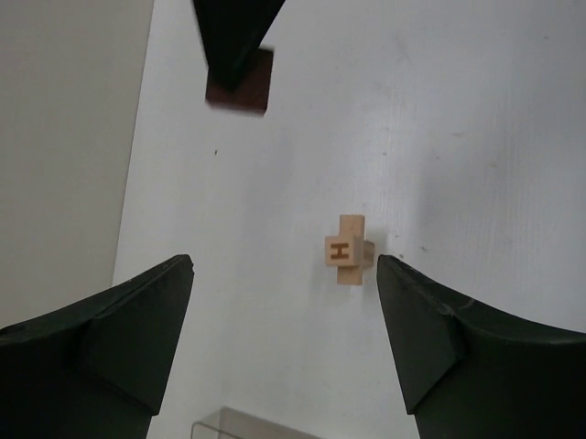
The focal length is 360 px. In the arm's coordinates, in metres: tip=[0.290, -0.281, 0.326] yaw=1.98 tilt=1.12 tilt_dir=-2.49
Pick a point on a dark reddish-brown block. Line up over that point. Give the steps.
Dark reddish-brown block: at (251, 95)
Where the gripper would land: (406, 277)
Gap right in the picture ≈ -0.016 m
Gap up in the picture ≈ 0.080 m
Picture right, in the arm's axes = (cos(yaw), sin(yaw)) = (cos(1.98), sin(1.98)) = (-0.398, 0.917)
Picture up, in the arm's axes = (-sin(yaw), cos(yaw)) = (-0.917, -0.398)
Move = gap right × picture right + gap up × picture up = -0.016 × (-0.398, 0.917) + 0.080 × (-0.917, -0.398) = (-0.067, -0.047) m
Goal = tip + move = (0.290, -0.281) + (-0.067, -0.047) = (0.223, -0.328) m
Distance to move = √((-0.067)² + (-0.047)²) = 0.082 m
Lined up before the move (within 0.02 m)? 0.082 ≥ 0.02, so no
